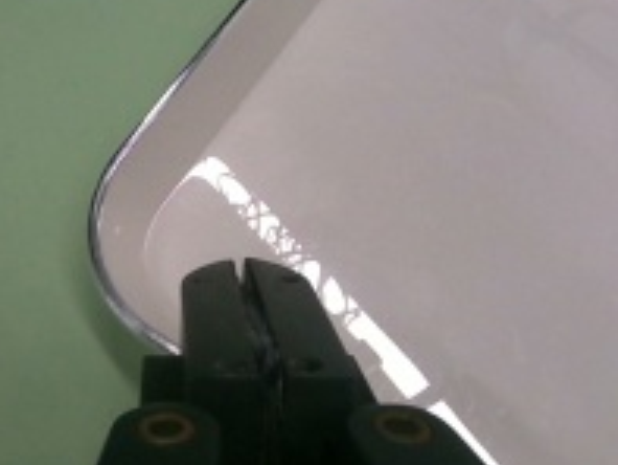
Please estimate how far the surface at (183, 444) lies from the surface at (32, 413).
approx 9cm
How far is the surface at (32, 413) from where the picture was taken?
14cm from the camera.
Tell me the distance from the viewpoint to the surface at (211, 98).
About 17cm from the camera.
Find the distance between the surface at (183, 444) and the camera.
Estimated at 7cm.
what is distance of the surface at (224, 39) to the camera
Maybe 18cm.
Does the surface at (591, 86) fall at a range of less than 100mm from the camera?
no
